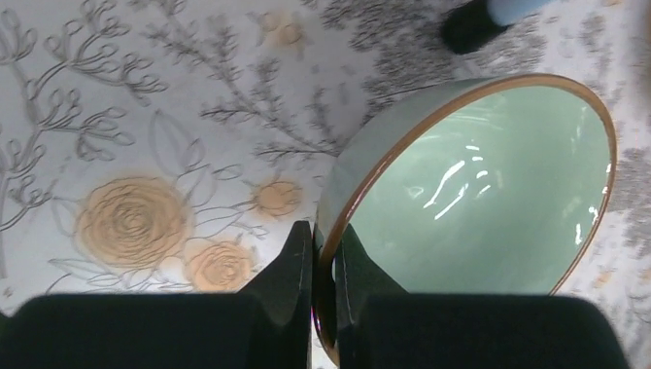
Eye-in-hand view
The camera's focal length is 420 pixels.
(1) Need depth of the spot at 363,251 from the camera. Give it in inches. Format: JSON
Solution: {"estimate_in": 4.3}
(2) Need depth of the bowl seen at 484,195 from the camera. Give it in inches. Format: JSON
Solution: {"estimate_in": 6.7}
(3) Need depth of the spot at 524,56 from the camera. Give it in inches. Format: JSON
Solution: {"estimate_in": 8.0}
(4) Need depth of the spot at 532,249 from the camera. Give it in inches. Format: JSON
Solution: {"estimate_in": 6.7}
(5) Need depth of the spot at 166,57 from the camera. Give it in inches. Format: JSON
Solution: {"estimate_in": 5.6}
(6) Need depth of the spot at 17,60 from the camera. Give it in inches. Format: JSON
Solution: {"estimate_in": 5.0}
